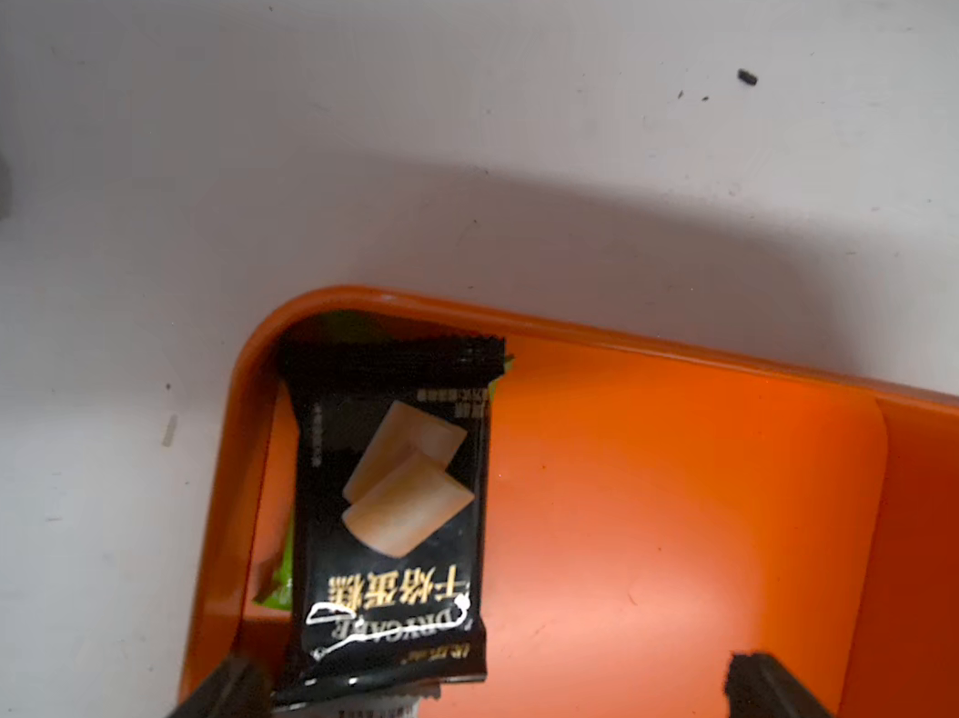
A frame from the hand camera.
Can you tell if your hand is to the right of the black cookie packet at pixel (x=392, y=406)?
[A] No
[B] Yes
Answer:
[B] Yes
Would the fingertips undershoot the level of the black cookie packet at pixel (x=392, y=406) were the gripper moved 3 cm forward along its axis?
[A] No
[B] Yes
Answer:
[B] Yes
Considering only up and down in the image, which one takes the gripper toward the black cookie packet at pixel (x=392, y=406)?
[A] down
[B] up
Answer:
[B] up
